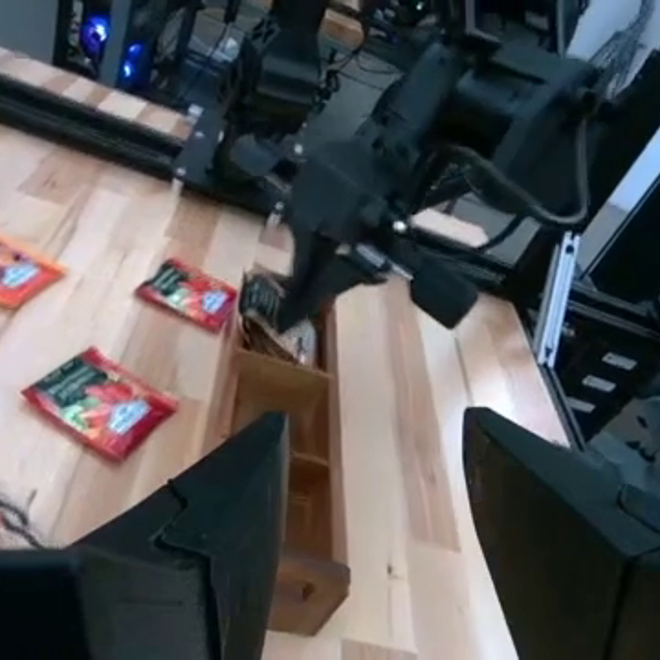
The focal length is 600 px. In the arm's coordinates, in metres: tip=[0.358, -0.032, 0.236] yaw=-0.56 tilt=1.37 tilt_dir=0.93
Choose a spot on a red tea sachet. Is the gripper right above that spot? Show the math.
Red tea sachet: at (96, 402)
Spot straight below the gripper: below the picture
Offset right in the picture ≈ -0.087 m
Offset up in the picture ≈ 0.214 m
Picture right, in the arm's axes = (cos(yaw), sin(yaw)) = (cos(-0.56), sin(-0.56)) = (0.847, -0.531)
Picture up, in the arm's axes = (-sin(yaw), cos(yaw)) = (0.531, 0.847)
Move = offset right × picture right + offset up × picture up = -0.087 × (0.847, -0.531) + 0.214 × (0.531, 0.847) = (0.040, 0.227) m
Target = tip + move = (0.358, -0.032) + (0.040, 0.227) = (0.398, 0.195) m
Length of the move = √(0.040² + 0.227²) = 0.230 m
Lined up (within 0.02 m)? 0.230 ≥ 0.02, so no
